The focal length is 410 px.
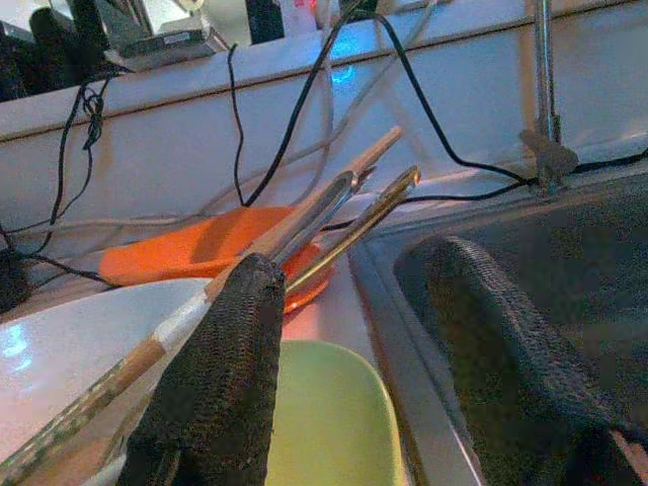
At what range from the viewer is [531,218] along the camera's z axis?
0.448 m

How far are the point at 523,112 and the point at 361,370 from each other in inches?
17.64

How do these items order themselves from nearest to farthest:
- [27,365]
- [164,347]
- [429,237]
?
[164,347] → [27,365] → [429,237]

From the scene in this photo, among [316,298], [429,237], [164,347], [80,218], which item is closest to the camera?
[164,347]

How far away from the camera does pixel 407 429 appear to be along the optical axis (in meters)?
0.172

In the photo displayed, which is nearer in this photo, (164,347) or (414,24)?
(164,347)

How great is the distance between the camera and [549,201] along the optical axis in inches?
17.89

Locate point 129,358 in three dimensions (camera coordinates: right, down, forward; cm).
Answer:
(-7.7, 4.5, 16.1)

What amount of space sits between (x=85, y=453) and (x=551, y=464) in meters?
0.164

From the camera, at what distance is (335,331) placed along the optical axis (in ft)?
0.910

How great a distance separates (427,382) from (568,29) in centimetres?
49.8

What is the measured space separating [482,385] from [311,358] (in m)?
0.147

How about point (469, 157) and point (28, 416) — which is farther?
point (469, 157)

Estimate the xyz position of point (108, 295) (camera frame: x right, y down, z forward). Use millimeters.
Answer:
(-115, 26, 215)

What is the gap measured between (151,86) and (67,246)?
23.4cm

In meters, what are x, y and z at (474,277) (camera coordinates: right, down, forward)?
(0.030, 0.007, 0.081)

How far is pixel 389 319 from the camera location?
0.912 feet

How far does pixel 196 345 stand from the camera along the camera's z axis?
6.8 cm

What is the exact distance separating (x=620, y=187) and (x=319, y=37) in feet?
1.244

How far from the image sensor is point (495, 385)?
69 millimetres

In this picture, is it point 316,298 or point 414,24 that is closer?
point 316,298

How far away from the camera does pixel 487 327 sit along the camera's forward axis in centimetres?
7.3

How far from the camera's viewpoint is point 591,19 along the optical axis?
1.581ft
